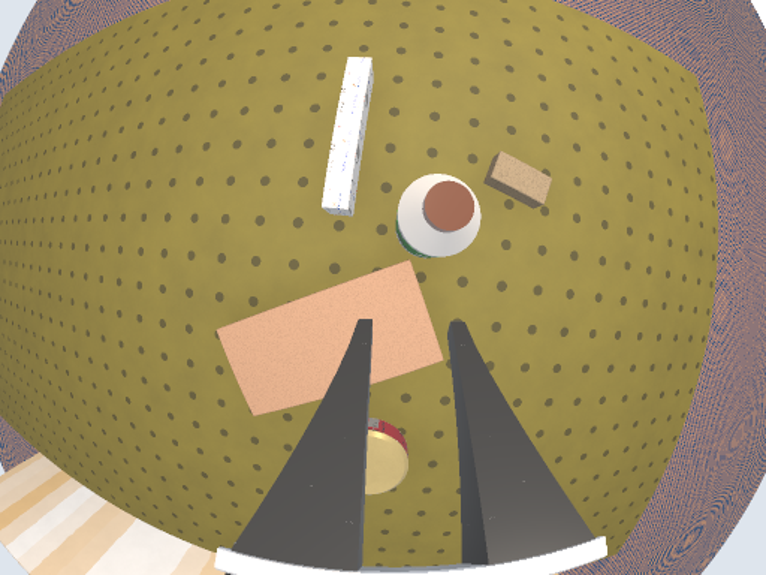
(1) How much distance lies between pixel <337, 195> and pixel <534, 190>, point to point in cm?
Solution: 18.2
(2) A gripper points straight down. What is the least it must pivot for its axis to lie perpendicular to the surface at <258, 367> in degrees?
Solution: 0
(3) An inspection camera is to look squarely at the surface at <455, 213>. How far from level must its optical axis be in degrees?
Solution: 90
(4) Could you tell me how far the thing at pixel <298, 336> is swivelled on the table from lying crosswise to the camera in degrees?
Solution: 19
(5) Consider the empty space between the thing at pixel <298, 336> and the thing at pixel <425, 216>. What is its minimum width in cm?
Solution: 0.6
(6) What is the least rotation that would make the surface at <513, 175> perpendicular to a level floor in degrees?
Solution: 89
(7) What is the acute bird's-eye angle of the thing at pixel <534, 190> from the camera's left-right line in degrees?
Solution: 23
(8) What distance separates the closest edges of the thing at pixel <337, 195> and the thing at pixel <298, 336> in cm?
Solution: 5.7
